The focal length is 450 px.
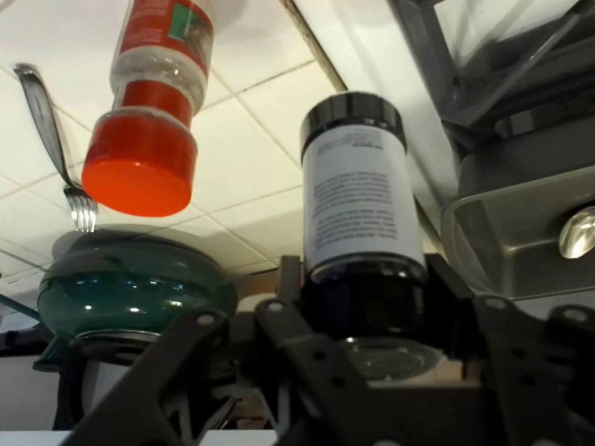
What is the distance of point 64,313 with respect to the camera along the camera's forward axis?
43.5cm

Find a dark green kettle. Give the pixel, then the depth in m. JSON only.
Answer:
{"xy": [127, 281], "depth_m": 0.428}

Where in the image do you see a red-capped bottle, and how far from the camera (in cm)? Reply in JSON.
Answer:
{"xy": [147, 157], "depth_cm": 17.3}

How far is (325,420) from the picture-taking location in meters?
0.077

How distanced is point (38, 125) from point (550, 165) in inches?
12.85

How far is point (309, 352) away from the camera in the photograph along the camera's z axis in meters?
0.097

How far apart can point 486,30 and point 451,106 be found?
48 millimetres

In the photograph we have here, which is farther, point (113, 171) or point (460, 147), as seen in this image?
point (460, 147)

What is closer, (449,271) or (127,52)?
(449,271)

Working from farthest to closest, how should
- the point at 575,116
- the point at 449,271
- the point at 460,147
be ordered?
the point at 460,147 → the point at 575,116 → the point at 449,271

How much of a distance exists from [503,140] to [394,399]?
25.5cm

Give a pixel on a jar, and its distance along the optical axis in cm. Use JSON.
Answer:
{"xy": [361, 192], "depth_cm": 15.8}

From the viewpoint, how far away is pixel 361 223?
151 mm

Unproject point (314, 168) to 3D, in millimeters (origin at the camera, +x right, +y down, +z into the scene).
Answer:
(6, -21, 176)

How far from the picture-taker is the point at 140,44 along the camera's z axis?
19.9 centimetres

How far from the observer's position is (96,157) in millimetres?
171

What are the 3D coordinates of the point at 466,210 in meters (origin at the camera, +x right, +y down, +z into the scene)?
(0.119, -0.009, 0.325)

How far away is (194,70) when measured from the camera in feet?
0.680

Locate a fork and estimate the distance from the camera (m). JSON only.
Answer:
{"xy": [43, 118], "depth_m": 0.304}

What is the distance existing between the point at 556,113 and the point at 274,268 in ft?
1.066

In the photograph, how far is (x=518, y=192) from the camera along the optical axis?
365mm
